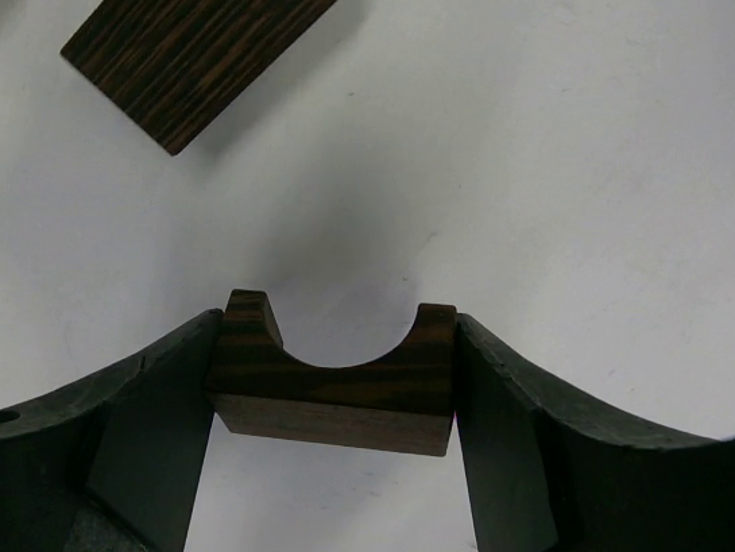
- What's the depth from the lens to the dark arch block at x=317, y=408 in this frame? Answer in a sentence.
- The camera's distance to the dark arch block at x=317, y=408 comes out to 12.2 cm.
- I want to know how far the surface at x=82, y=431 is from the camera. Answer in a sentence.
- Measured from the camera, the surface at x=82, y=431 is 7.3 cm away.
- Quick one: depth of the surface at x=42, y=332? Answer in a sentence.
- Looking through the camera, the surface at x=42, y=332 is about 17.0 cm away.
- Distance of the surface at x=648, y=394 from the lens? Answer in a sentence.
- In camera coordinates, the surface at x=648, y=394 has a depth of 21.3 cm.
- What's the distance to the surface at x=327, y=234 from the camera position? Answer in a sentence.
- Relative to the camera, the surface at x=327, y=234 sits at a depth of 16.1 cm.
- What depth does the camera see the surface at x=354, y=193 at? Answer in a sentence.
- The camera's distance to the surface at x=354, y=193 comes out to 15.4 cm.
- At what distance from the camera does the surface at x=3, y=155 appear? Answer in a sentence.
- The surface at x=3, y=155 has a depth from the camera of 13.8 cm.
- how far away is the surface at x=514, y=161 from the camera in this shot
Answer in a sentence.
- The surface at x=514, y=161 appears at a camera distance of 15.4 cm.
